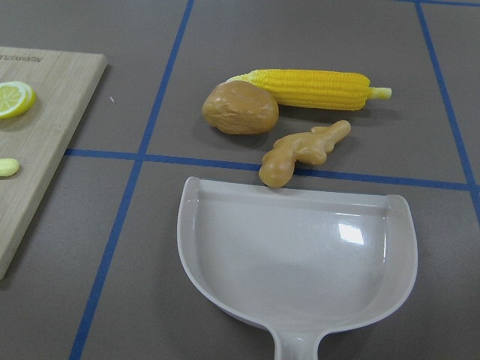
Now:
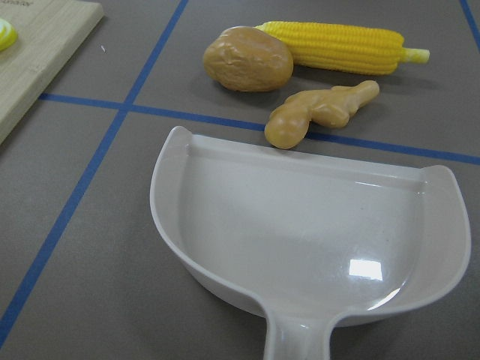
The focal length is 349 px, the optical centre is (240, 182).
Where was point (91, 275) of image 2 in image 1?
[134, 308]
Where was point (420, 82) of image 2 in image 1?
[386, 113]
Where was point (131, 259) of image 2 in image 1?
[164, 293]
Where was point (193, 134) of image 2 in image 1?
[200, 180]
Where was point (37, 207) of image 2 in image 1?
[82, 254]
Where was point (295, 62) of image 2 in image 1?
[280, 105]
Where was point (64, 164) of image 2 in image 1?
[97, 215]
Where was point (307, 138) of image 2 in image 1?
[294, 175]
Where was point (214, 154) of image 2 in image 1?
[219, 197]
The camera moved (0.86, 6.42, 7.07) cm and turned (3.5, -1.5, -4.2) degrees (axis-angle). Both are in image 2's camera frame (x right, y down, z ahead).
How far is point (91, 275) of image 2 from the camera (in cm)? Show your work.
Match in image 1: (134, 308)
Lens distortion: small
Corrected for the turn = (134, 308) rotated by (-3.5, 1.5, 4.2) degrees = (132, 324)
Disparity in y = 324 - 275 = 49 px
Pixels from centre = 324 - 182 = 142 px
Depth = (focal length · move down - pixels from centre · move ahead) / disparity = (349 · 6.42 - 142 · 7.07) / 49 = (2240.58 - 1003.94) / 49 = 1236.64 / 49 = 25.2 cm
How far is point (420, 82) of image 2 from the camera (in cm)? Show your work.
Match in image 1: (386, 113)
Lens distortion: small
Corrected for the turn = (386, 113) rotated by (-3.5, 1.5, 4.2) degrees = (399, 145)
Disparity in y = 145 - 82 = 63 px
Pixels from centre = 145 - 182 = -37 px
Depth = (focal length · move down - pixels from centre · move ahead) / disparity = (349 · 6.42 - (-37) · 7.07) / 63 = (2240.58 - (-261.59)) / 63 = 2502.17 / 63 = 39.7 cm
